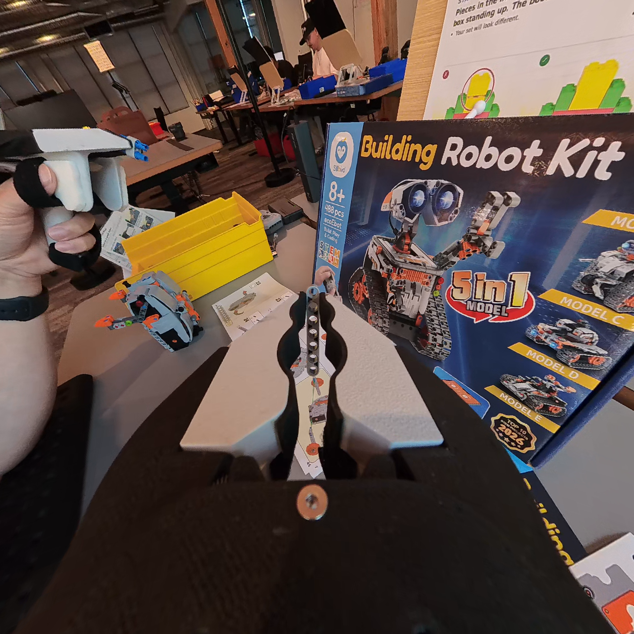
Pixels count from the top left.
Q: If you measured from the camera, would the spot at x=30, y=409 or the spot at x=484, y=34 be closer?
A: The spot at x=484, y=34
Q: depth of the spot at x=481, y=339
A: 212 millimeters
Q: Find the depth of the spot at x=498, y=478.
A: 57 millimeters
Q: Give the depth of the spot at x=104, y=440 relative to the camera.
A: 353 millimeters
